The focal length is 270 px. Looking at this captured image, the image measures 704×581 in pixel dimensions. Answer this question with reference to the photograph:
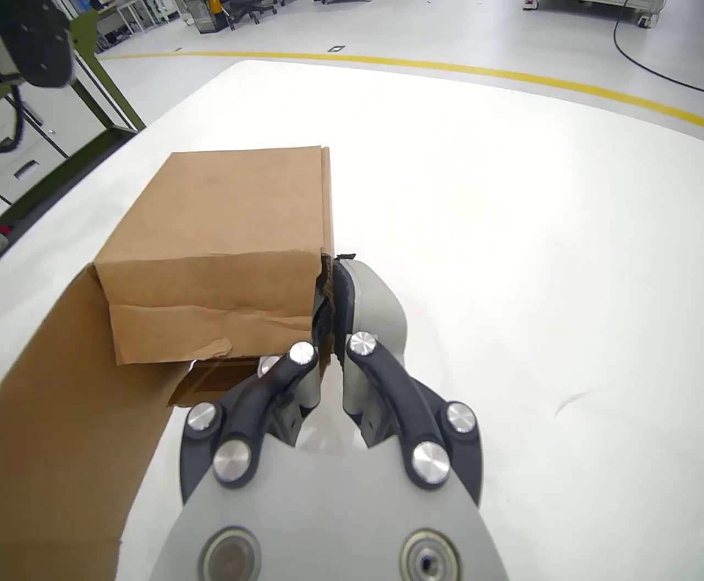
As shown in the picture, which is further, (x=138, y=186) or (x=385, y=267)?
(x=138, y=186)

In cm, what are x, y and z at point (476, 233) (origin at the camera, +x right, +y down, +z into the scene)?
(11.0, -3.7, 20.6)

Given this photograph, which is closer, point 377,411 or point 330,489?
point 330,489

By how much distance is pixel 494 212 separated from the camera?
211mm

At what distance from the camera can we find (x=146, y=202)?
0.106 meters

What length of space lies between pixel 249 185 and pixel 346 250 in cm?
12.5

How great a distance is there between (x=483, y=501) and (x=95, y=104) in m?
1.356

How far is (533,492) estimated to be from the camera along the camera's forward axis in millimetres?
124

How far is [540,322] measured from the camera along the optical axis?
163 millimetres

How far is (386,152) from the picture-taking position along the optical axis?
0.277 metres

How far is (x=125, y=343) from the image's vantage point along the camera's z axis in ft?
0.287

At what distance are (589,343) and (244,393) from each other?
0.650 feet

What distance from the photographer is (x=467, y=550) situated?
42 millimetres

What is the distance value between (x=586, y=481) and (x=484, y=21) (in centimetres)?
294.0

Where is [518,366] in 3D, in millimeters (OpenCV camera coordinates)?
(111, 54, 155)

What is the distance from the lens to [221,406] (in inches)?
2.82

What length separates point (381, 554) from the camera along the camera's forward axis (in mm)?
43

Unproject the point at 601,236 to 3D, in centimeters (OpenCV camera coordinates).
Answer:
(19.6, -3.2, 17.9)

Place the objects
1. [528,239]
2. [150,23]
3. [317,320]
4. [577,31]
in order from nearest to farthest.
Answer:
[317,320]
[528,239]
[577,31]
[150,23]

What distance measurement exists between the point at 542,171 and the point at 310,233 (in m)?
0.243

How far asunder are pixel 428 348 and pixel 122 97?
1004 mm

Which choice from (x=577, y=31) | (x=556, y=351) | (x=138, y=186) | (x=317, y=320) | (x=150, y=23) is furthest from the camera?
(x=150, y=23)

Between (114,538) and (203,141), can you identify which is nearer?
(114,538)
